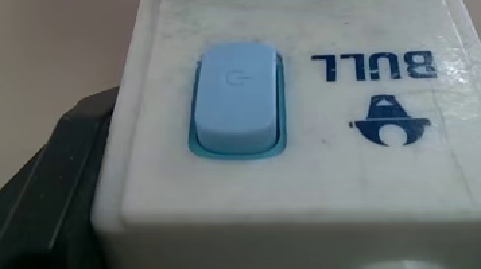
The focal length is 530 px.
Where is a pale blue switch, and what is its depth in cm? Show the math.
Position in the image: (239, 100)
Edge pixels: (194, 98), (278, 98)
Apparent size = 278 - 194 = 84 px
True size ≈ 1.1 cm
Distance from the camera = focal length · true size / apparent size = 530 · 1.1 / 84 = 6.9 cm
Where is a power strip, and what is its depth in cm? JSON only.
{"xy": [353, 71], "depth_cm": 7.9}
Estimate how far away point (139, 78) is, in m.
0.080
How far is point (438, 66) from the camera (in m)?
0.079
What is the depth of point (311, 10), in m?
0.089
